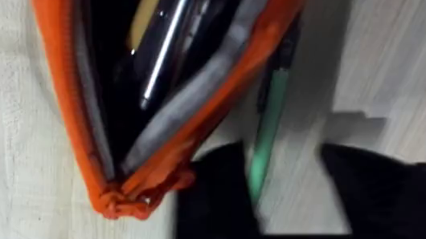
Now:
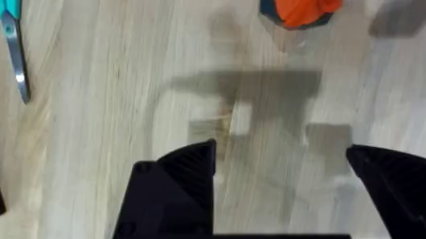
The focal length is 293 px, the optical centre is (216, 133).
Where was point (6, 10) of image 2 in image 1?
out of view
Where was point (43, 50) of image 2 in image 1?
out of view
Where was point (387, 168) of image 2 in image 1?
on the gripper
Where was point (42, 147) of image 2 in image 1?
out of view
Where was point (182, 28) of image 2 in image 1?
out of view
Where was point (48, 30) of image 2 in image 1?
out of view
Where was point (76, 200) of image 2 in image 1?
out of view
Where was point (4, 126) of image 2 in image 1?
out of view
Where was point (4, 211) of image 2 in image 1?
out of view
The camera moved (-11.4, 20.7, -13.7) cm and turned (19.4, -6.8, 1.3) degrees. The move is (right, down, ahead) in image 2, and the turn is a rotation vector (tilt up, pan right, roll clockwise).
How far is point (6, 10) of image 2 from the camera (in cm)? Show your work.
Match in image 1: out of view, so can't triangulate
Estimated depth: about 35.6 cm
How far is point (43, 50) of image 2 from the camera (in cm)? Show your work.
Match in image 1: out of view, so can't triangulate
Estimated depth: about 36.7 cm
